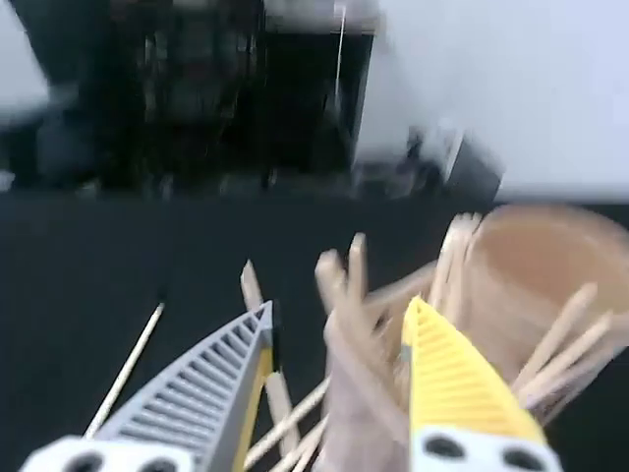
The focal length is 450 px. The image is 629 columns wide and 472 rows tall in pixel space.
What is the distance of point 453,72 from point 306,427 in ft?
4.145

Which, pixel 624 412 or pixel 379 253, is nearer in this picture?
pixel 624 412

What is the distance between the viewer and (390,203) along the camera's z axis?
0.505 meters

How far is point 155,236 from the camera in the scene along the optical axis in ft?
1.463

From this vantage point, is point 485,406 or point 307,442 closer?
point 485,406

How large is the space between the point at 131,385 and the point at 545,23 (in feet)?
3.971

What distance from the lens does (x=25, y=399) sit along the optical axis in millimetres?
321

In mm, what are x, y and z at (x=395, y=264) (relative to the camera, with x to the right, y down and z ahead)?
(90, 33, 439)

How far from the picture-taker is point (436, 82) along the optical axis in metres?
1.375

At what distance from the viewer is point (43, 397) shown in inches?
12.72

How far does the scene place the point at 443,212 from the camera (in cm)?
49.8

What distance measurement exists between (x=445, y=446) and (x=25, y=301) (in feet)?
1.328

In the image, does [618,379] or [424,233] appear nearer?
[618,379]

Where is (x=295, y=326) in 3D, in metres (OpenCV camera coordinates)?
(-0.007, 0.082, 0.378)

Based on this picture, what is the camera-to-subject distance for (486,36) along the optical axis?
47.85 inches

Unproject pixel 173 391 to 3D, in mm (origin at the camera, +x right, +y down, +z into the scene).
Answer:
(-26, 32, 88)

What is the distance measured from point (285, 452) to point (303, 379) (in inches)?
2.21

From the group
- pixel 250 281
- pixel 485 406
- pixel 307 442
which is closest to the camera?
pixel 485 406

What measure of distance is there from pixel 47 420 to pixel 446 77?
1.342 metres

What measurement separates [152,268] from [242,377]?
346 mm

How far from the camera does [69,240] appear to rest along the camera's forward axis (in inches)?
17.19

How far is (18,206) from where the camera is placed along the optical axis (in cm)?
46.8

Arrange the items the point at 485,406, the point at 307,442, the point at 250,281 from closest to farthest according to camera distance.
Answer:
the point at 485,406
the point at 307,442
the point at 250,281
